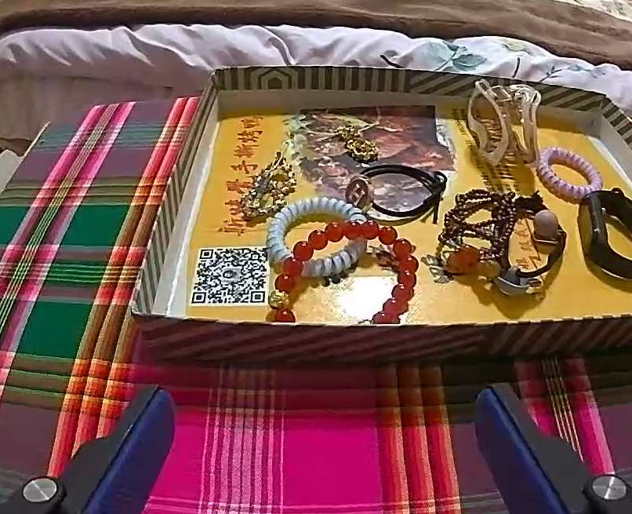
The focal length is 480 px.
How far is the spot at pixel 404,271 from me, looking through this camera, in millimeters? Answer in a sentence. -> The depth of the spot at pixel 404,271 is 235 millimeters.
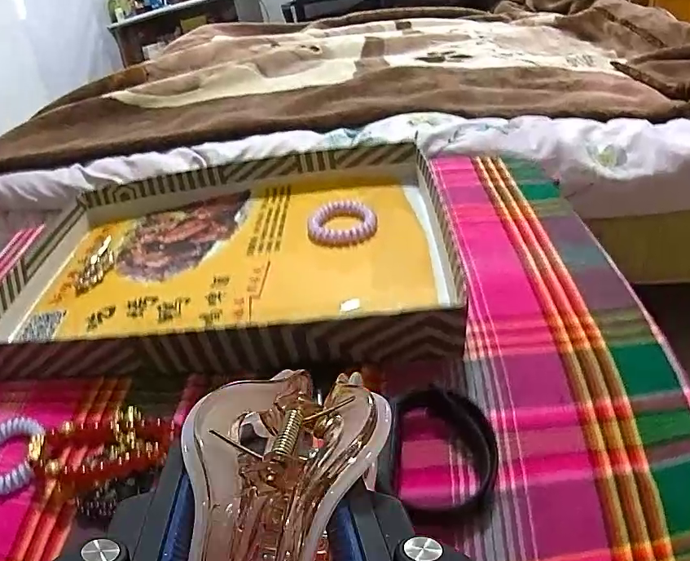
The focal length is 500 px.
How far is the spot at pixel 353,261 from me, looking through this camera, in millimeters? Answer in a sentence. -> The depth of the spot at pixel 353,261 is 337 millimeters.
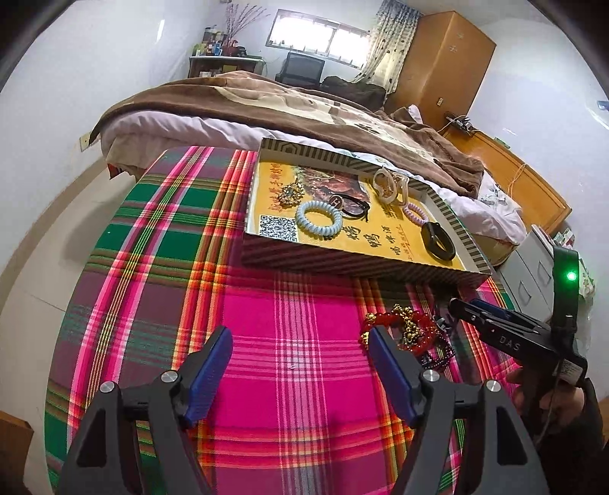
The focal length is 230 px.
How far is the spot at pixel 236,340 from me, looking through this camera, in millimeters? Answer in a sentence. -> The depth of the spot at pixel 236,340 is 151 millimeters.
